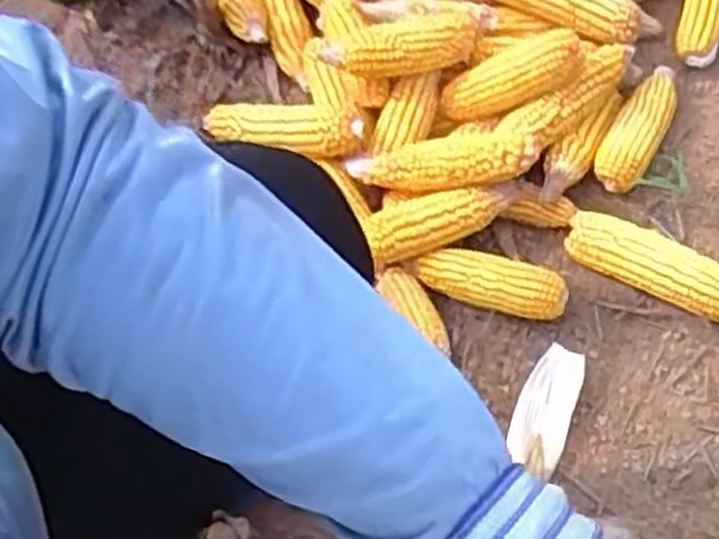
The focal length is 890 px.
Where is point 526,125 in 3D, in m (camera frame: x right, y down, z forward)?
(0.161, -0.138, 0.849)

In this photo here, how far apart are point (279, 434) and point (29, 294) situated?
10.1cm

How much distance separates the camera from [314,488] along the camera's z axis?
31.5 centimetres

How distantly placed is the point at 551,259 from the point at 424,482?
622 mm

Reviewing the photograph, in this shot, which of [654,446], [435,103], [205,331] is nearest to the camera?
[205,331]

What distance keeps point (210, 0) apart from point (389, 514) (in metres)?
0.729

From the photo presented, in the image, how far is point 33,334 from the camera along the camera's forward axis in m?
0.337

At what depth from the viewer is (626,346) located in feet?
2.706

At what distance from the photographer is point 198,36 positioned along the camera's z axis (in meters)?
0.955

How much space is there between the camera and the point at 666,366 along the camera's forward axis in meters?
0.812

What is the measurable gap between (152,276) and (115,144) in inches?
1.86

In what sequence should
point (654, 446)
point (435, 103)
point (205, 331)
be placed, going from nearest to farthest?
point (205, 331), point (654, 446), point (435, 103)

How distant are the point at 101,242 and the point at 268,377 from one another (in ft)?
0.245

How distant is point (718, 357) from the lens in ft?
2.647

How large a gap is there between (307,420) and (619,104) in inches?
26.53

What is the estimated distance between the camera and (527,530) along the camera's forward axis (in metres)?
0.282

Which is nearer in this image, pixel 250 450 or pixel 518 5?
pixel 250 450

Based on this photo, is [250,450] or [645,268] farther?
[645,268]

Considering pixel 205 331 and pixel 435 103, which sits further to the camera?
pixel 435 103

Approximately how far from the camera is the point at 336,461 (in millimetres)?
304

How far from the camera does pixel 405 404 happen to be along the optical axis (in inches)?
11.78

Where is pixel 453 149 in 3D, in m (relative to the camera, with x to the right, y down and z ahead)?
(0.088, -0.110, 0.817)

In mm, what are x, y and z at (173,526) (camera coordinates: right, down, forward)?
(-152, 214, 744)
